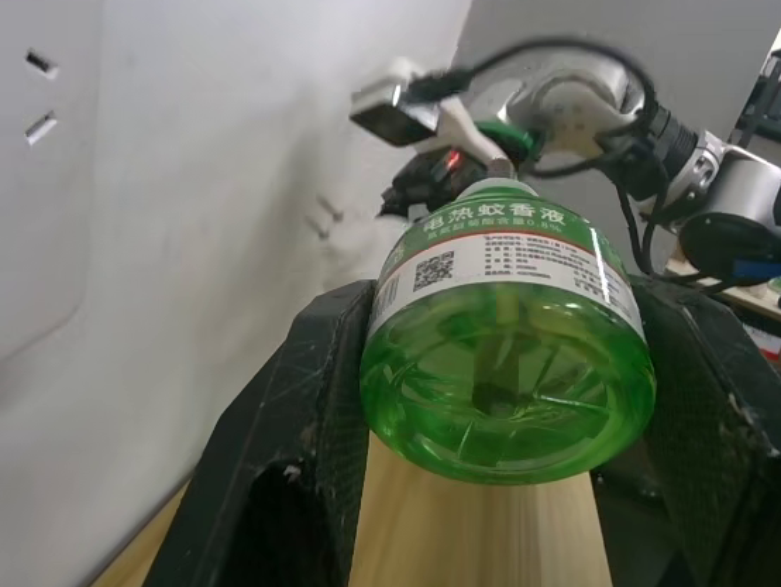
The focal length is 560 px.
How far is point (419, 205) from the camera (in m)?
0.317
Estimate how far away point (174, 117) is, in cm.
19.9
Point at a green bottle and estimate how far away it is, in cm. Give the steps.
Pixel: (505, 366)
Edges: (370, 331), (642, 331)
Size in pixels = 642 - 370 = 272 px
Actual size ~ 3.7 cm
Depth = focal length * actual size / size in pixels = 560 * 3.7 / 272 = 7.6 cm
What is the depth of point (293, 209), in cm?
34.0
